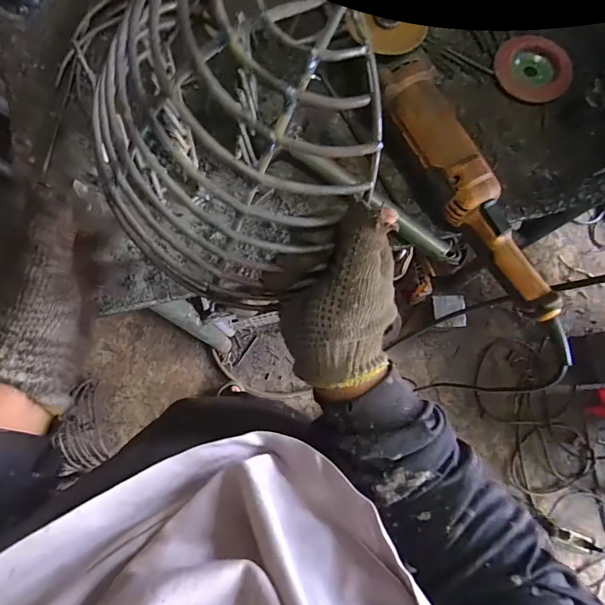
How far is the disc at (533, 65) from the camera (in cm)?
49.6
